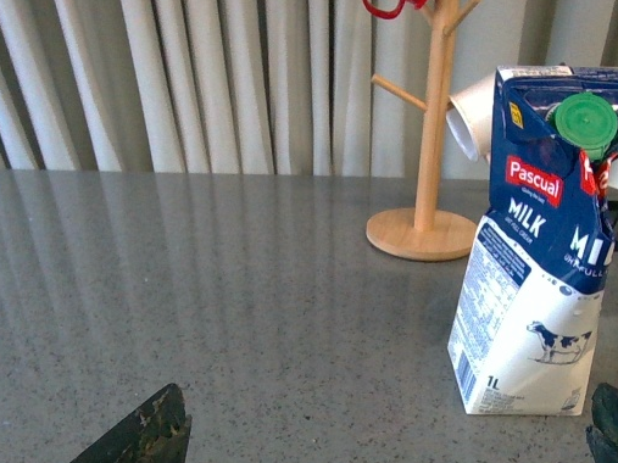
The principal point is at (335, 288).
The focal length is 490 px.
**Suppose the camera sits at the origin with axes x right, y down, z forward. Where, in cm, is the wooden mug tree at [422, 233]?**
(9.4, -6.2, 53.8)

